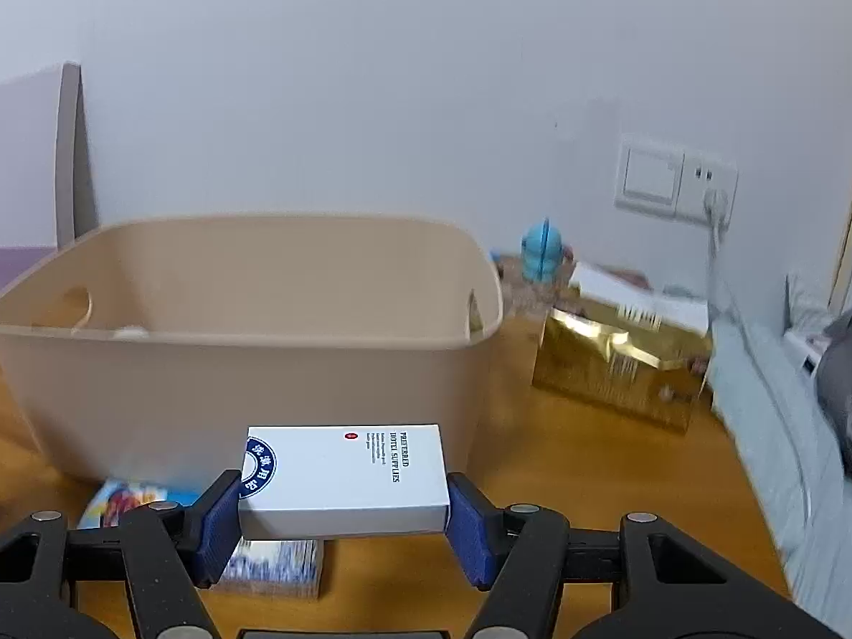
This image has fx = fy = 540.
Does the white box located at column 313, row 483 need a bigger clear spot on the shelf than the gold tissue pack before the robot sets it down?
No
Zoomed in at the bottom of this image and scrolling up, which of the gold tissue pack or the blue figurine comes into view first?
The gold tissue pack
If this photo were printed mirror-reversed across a two-page spread, which page would the gold tissue pack be on, right or left?
Left
If a short strip of tape had to go all the way around its width, which is it less likely to reach around, the white box located at column 313, row 483 or the gold tissue pack?
The gold tissue pack
